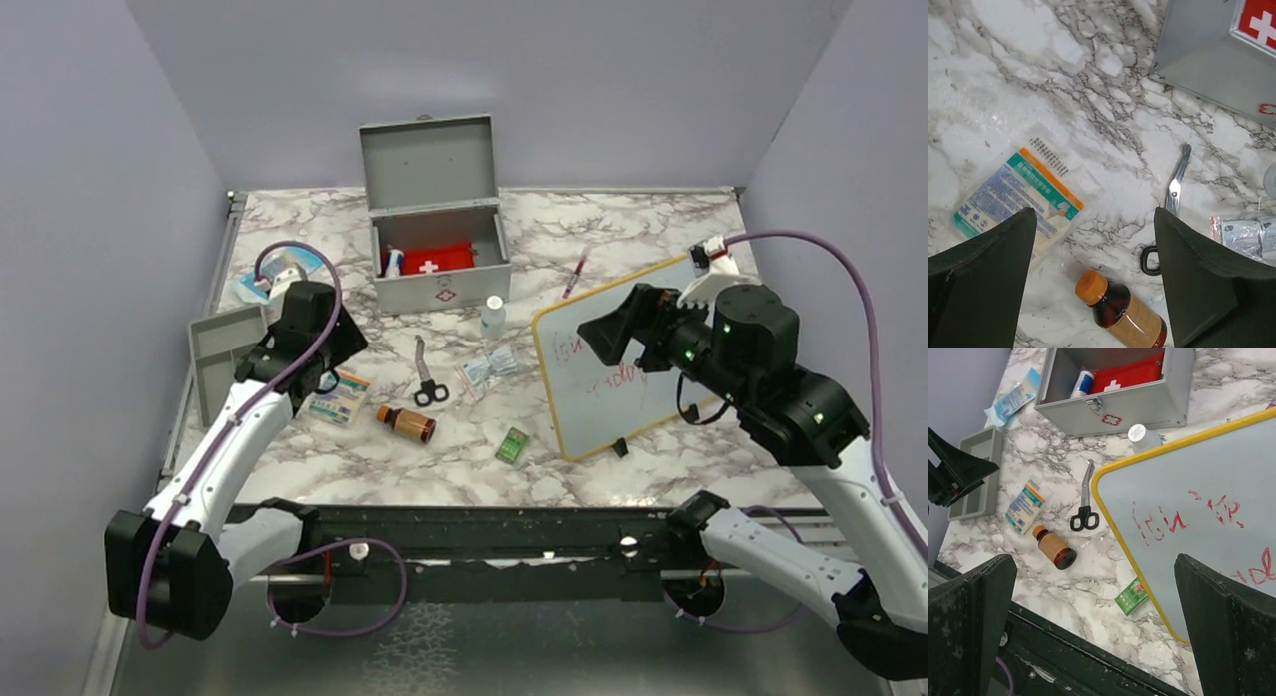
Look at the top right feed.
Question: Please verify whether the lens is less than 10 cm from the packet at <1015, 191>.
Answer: No

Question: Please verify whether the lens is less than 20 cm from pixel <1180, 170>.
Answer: No

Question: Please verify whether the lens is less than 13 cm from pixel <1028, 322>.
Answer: No

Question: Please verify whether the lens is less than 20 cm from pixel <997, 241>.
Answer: Yes

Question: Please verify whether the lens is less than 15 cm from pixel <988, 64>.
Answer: No

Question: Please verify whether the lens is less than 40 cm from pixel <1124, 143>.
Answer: Yes

